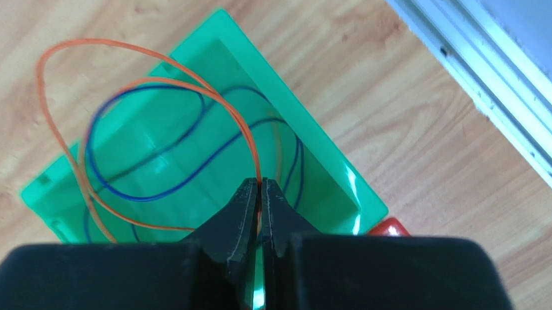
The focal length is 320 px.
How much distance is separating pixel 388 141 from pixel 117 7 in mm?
216

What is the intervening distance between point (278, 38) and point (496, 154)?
16.0 cm

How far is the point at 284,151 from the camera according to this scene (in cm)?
22.0

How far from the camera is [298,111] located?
14.2 cm

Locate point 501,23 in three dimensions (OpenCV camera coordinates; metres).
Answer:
(0.166, -0.097, 0.244)

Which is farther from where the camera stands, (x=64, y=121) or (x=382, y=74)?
(x=64, y=121)

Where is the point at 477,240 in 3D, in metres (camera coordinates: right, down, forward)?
(0.131, 0.056, 0.216)

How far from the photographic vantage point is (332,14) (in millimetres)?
216

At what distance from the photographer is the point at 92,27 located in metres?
0.231

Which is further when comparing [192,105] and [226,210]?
[192,105]

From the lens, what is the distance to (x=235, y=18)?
0.221 metres

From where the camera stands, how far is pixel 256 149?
217 mm

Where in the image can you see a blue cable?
[145,197]

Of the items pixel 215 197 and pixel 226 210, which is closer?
pixel 226 210

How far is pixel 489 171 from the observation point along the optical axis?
213 millimetres

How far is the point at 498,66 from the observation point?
0.789ft

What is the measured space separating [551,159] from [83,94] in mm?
337

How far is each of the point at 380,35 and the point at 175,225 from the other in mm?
193

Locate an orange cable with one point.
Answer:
(104,42)
